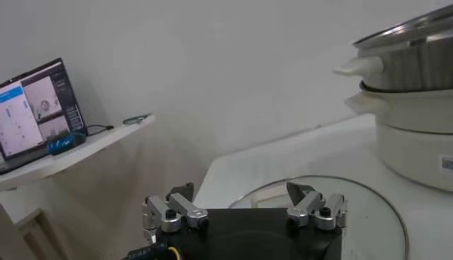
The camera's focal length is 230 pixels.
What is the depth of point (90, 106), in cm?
82.0
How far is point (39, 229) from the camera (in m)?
1.016
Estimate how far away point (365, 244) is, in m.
0.277
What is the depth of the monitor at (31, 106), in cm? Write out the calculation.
Actual size ≈ 24.1 cm
Edges: (19, 75), (46, 144)
Size in pixels = √((46 − 19)² + (144 − 75)²) = 74 px
Depth = focal length × actual size ÷ size in pixels = 230 × 24.1 ÷ 74 = 74.9 cm
